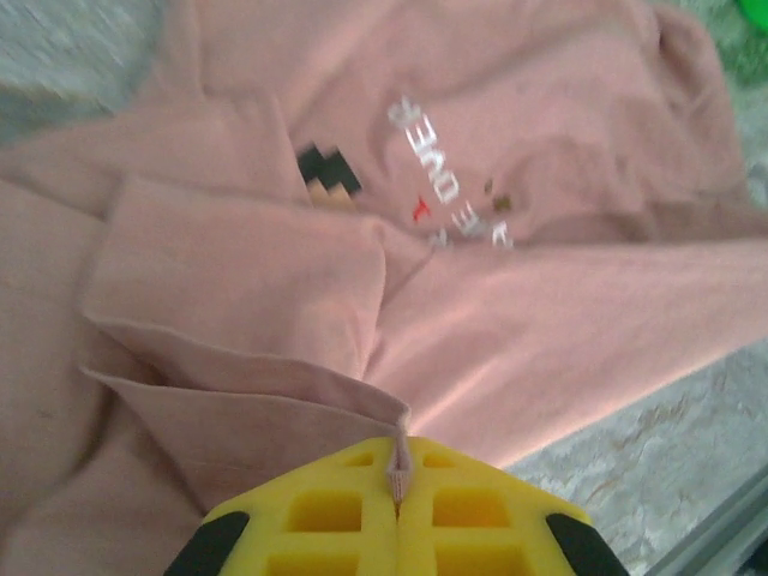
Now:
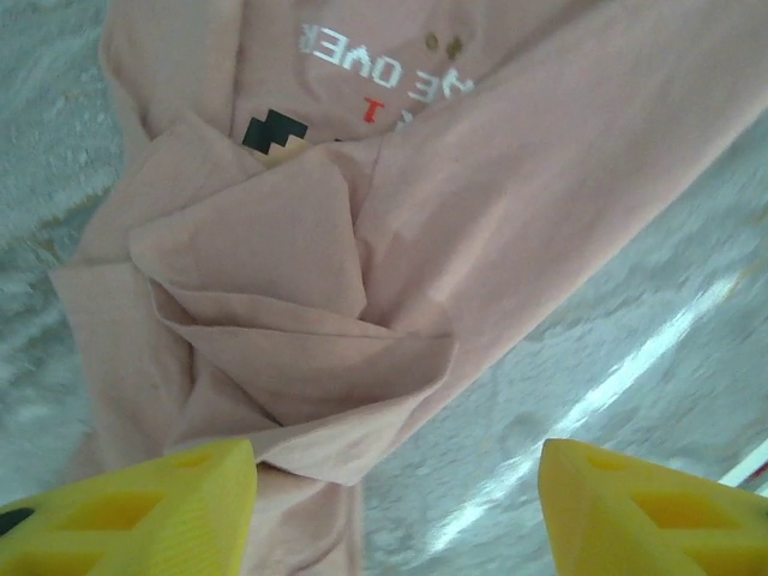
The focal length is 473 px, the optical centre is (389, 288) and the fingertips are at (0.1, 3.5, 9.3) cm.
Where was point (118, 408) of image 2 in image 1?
out of view
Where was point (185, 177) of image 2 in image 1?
[230, 160]
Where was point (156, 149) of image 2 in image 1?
[211, 111]
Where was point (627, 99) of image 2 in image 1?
[613, 323]
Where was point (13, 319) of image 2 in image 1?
out of view
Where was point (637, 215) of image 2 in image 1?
[585, 418]
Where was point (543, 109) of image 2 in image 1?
[558, 298]
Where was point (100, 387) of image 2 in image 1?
out of view
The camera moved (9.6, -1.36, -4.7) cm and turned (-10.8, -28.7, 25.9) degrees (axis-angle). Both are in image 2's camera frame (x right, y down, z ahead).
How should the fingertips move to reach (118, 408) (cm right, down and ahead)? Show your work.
In image 1: out of view, so can't triangulate
Depth by eye: about 20.8 cm
Right of the camera: about -12.1 cm
Down from the camera: about 5.3 cm
Offset = (right, down, depth) - fingertips = (-12.1, 5.3, 20.8) - (0.1, 3.5, 9.3) = (-12.2, 1.8, 11.5) cm
Between the fingers? no
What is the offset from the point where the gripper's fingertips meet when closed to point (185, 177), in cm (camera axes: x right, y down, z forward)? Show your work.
In image 1: (230, 160)
Lens distortion: small
With the camera's turn undone = (230, 160) rotated by (10.8, 28.7, -25.9) degrees = (404, 103)
Disparity in x = 404 - 185 = 219 px
Pixels from centre = 404 - 389 = 15 px
Depth = (focal length * move right - pixels from centre * move ahead) / disparity = (473 * 9.6 - 15 * (-4.7)) / 219 = (4540.8 - (-70.5)) / 219 = 4611.3 / 219 = 21.1 cm
Right of the camera = (x - centre x) * depth / focal length = (185 - 389) * 21.1 / 473 = -9.1 cm
Down from the camera = (y - centre y) * depth / focal length = (177 - 288) * 21.1 / 473 = -5.0 cm
Offset = (right, down, depth) - fingertips = (-9.1, -5.0, 21.1) - (0.1, 3.5, 9.3) = (-9.2, -8.5, 11.8) cm
Between the fingers? no
